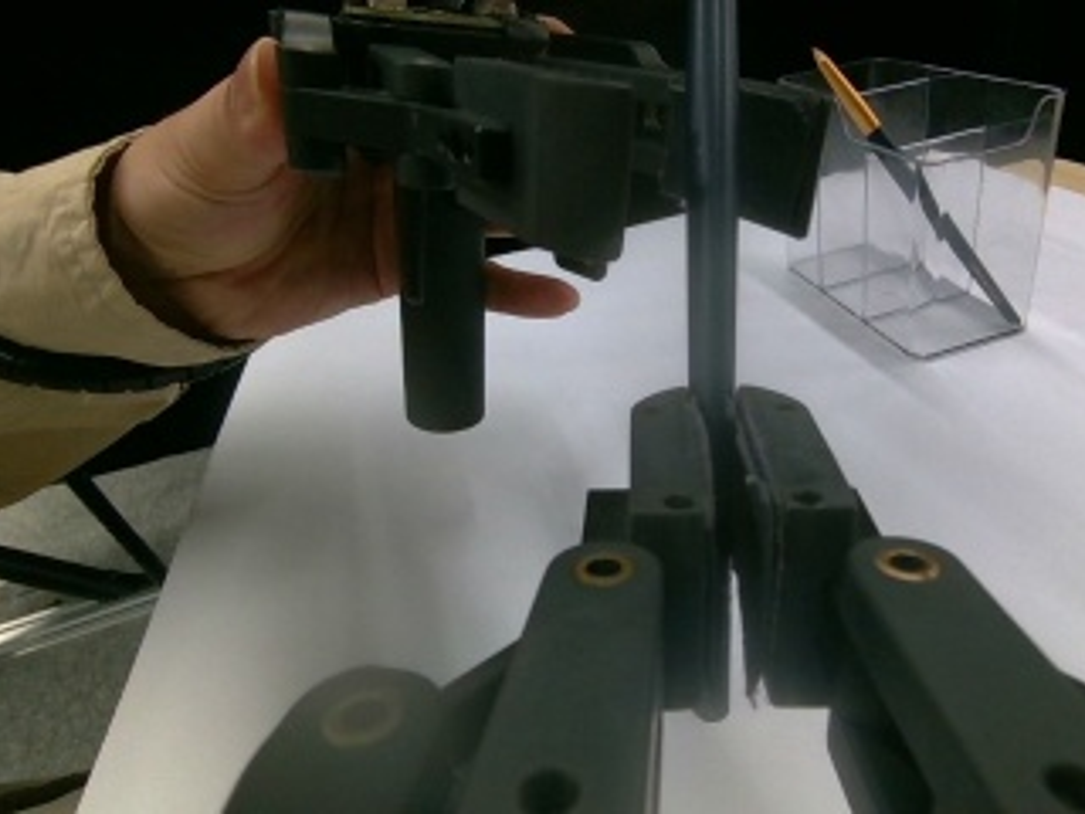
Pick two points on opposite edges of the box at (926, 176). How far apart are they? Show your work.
Actual size: about 12.5 cm
Edges: (897, 343), (945, 70)
Size in the image = sqrt((945 - 897)^2 + (343 - 70)^2) = 277 px
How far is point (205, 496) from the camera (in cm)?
30.8
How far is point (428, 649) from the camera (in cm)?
22.1
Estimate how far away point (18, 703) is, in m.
1.19
